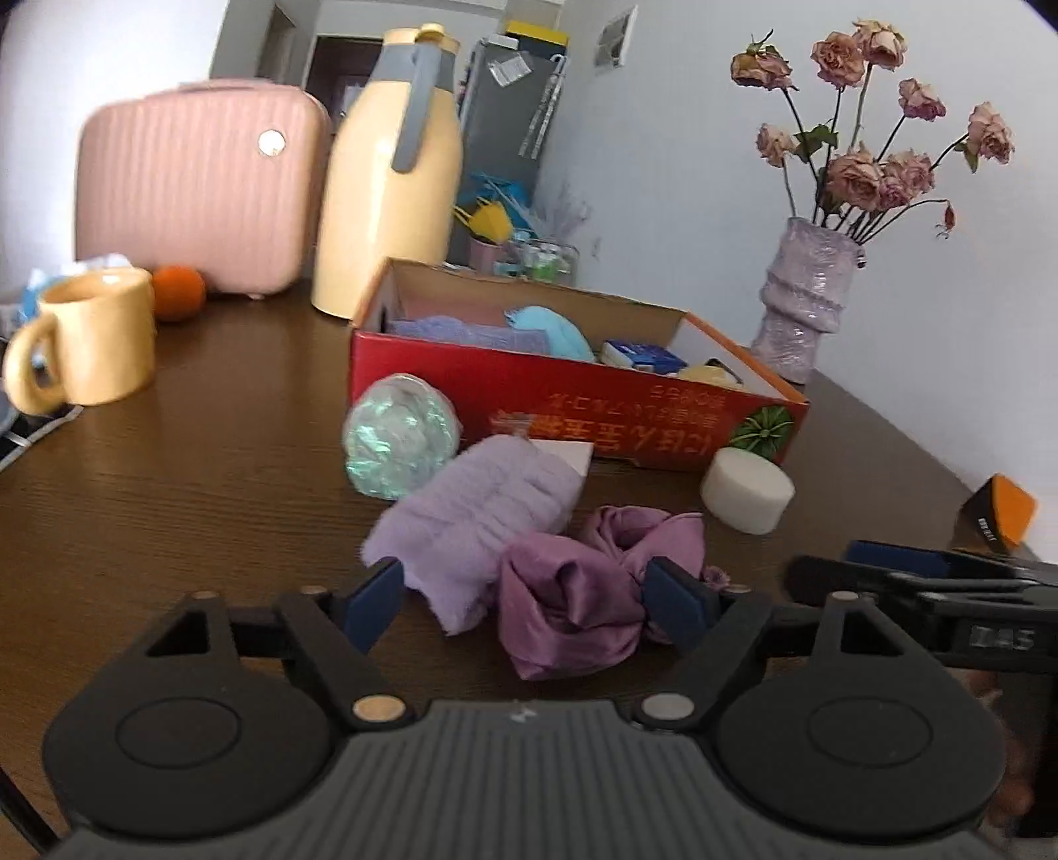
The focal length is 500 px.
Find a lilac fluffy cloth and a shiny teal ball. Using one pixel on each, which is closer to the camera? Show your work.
Lilac fluffy cloth: pixel (477, 516), depth ≈ 19.9 cm
Shiny teal ball: pixel (401, 444), depth ≈ 22.2 cm
Compare the depths: 19.9 < 22.2
Closer to the camera: lilac fluffy cloth
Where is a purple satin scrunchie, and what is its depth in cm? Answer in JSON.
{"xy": [582, 589], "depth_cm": 15.5}
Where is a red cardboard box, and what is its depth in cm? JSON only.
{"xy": [596, 411], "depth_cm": 30.1}
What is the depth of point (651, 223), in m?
1.52
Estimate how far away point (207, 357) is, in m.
0.34
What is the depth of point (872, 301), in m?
0.70
